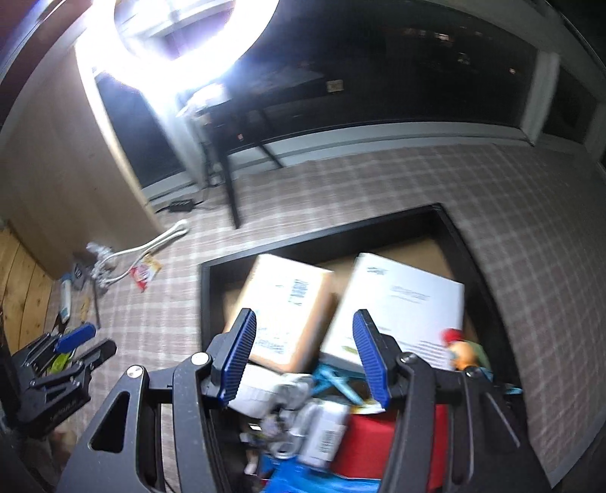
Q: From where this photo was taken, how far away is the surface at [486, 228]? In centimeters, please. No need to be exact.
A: approx. 28 centimeters
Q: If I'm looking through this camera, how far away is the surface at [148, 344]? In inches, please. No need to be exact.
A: approx. 11 inches
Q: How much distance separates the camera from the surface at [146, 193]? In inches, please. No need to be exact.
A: approx. 17 inches
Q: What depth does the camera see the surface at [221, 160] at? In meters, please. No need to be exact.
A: approx. 0.29 meters
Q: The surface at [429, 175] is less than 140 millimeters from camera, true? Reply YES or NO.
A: NO
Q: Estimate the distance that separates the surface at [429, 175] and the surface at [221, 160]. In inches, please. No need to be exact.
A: approx. 13 inches
